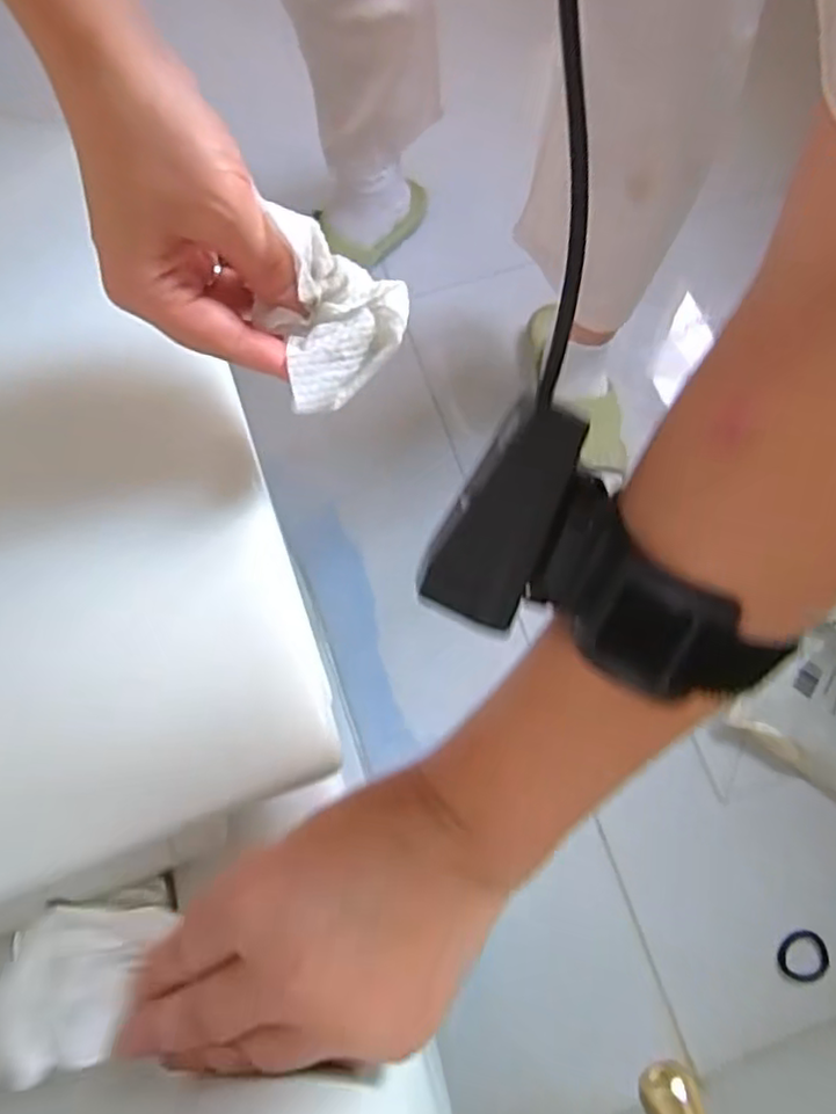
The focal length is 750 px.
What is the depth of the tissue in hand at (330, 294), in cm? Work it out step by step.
Endpoints: (297, 212), (299, 414)
Actual size: about 7.9 cm
Apparent size = sqrt((299 - 297)^2 + (414 - 212)^2) = 202 px
Depth = focal length * actual size / apparent size = 750 * 7.9 / 202 = 29.3 cm
